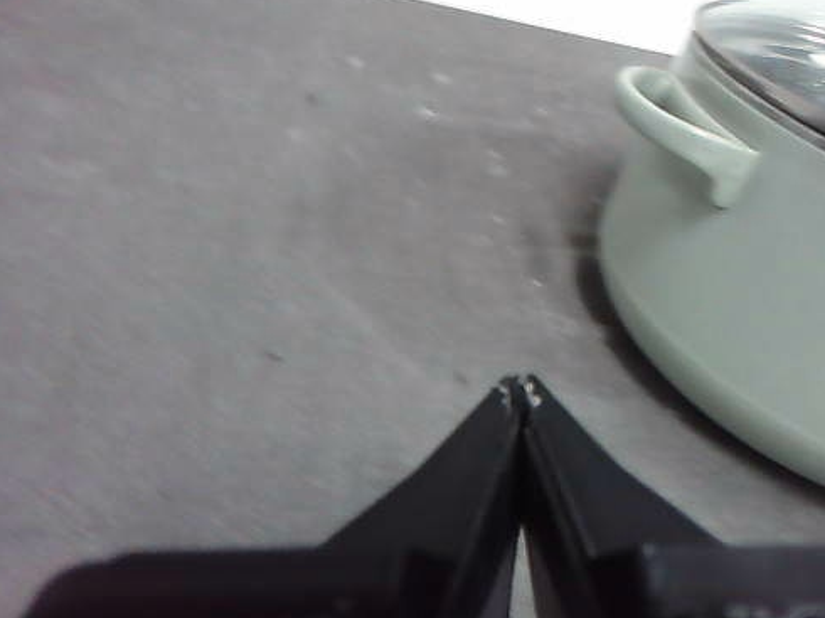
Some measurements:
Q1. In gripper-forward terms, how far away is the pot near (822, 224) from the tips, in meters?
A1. 0.134 m

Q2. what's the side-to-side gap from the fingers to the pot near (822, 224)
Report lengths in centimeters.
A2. 10.4 cm to the right

